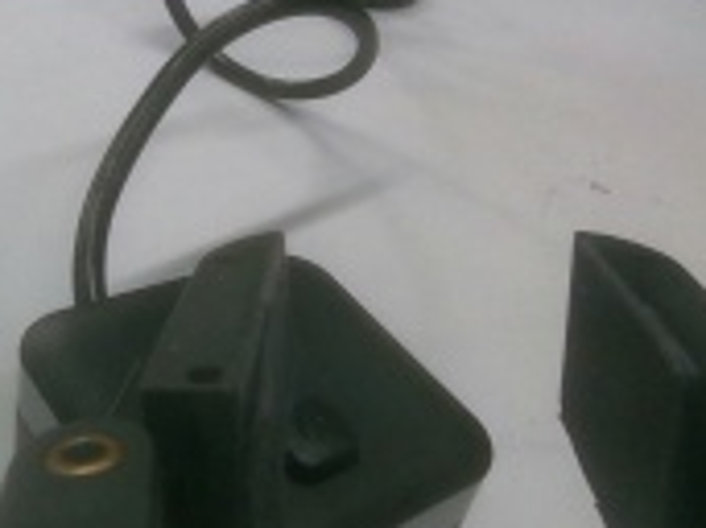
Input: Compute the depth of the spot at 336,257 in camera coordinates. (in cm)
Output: 27.0 cm
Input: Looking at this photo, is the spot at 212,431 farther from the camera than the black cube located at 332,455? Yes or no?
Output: no
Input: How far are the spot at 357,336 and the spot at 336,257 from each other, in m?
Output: 0.116 m
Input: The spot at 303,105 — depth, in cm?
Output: 33.9 cm
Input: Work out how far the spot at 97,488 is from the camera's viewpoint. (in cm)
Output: 6.6 cm
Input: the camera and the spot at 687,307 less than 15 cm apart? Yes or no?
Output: yes
